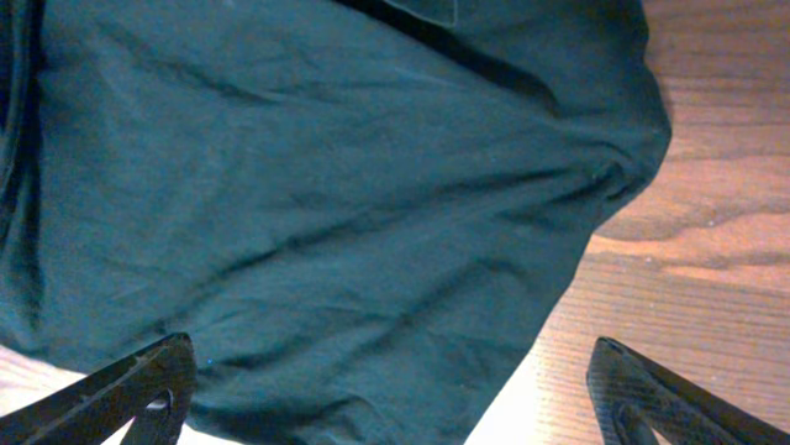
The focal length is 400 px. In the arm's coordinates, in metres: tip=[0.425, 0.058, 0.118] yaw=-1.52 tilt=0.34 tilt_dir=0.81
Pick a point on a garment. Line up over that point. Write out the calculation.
Garment: pixel (325, 174)
Spot straight below the gripper: (448, 242)
Error right in the picture ~ -0.070 m
Error up in the picture ~ 0.035 m
Picture right, in the arm's axes = (cos(yaw), sin(yaw)) = (cos(-1.52), sin(-1.52)) = (0.051, -0.999)
Picture up, in the arm's axes = (-sin(yaw), cos(yaw)) = (0.999, 0.051)
Move = error right * picture right + error up * picture up = -0.070 * (0.051, -0.999) + 0.035 * (0.999, 0.051) = (0.031, 0.072) m
Goal = tip + move = (0.425, 0.058) + (0.031, 0.072) = (0.456, 0.130) m
Length of the move = sqrt(0.031**2 + 0.072**2) = 0.078 m
Lined up before moving (within 0.02 m)? 0.078 >= 0.02, so no
